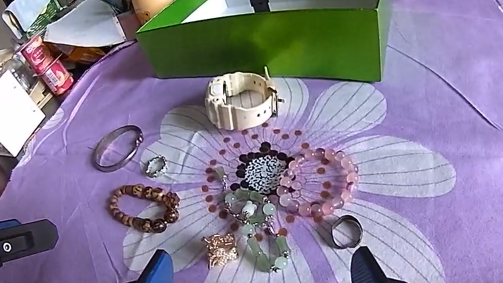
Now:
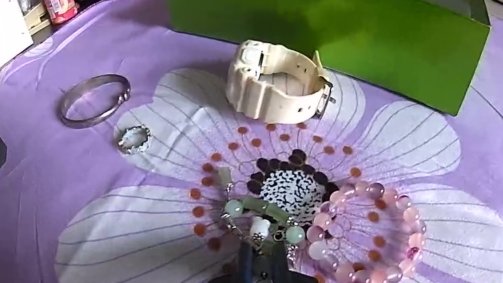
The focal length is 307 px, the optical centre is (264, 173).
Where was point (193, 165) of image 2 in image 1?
[200, 171]
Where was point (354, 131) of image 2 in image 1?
[302, 117]
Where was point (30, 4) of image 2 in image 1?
[29, 83]
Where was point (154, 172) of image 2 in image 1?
[175, 183]
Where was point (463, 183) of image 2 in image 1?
[388, 130]
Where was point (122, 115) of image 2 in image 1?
[142, 153]
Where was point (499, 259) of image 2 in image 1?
[424, 176]
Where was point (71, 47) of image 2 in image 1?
[82, 112]
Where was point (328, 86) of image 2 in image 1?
[274, 93]
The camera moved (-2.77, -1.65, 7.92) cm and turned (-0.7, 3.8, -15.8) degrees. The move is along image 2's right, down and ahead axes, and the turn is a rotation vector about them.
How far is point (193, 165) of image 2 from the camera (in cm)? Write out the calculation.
Same point in image 1: (200, 171)
Lens distortion: small
Without the rotation = (200, 171) rotated by (0.7, -3.8, 15.8) degrees = (182, 147)
Parallax in y = 147 − 165 = -18 px
Pixels from centre = 147 − 173 = -26 px
Depth = (focal length × move down − pixels from centre × move ahead) / parallax = (307 × (-1.65) − (-26) × 7.92) / (-18) = (-506.55 − (-205.92)) / (-18) = -300.63 / (-18) = 16.7 cm
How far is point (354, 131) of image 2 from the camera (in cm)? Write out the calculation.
Same point in image 1: (302, 117)
Lens distortion: small
Without the rotation = (302, 117) rotated by (0.7, -3.8, 15.8) degrees = (296, 123)
Parallax in x = 296 − 354 = -58 px
Pixels from centre = 296 − 264 = 32 px
Depth = (focal length × move right − pixels from centre × move ahead) / parallax = (307 × (-2.77) − 32 × 7.92) / (-58) = (-850.39 − 253.44) / (-58) = -1103.83 / (-58) = 19.0 cm
